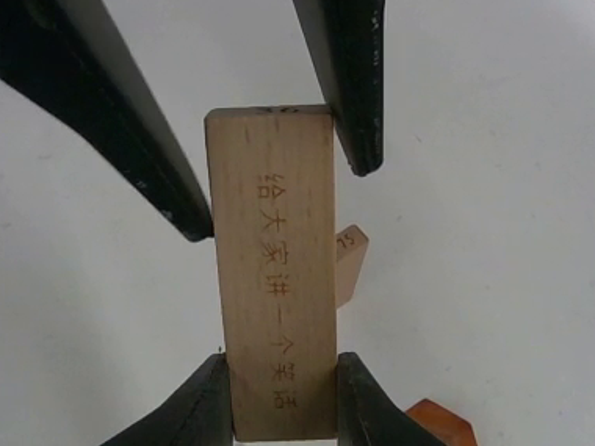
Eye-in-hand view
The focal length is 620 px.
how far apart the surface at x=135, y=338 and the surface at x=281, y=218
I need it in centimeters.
Close to 28.9 cm.
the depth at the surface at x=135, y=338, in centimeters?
38.9 cm.
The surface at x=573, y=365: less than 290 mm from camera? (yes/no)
No
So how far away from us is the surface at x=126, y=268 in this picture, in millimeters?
It's roughly 417 mm from the lens.
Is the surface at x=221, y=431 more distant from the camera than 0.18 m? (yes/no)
No
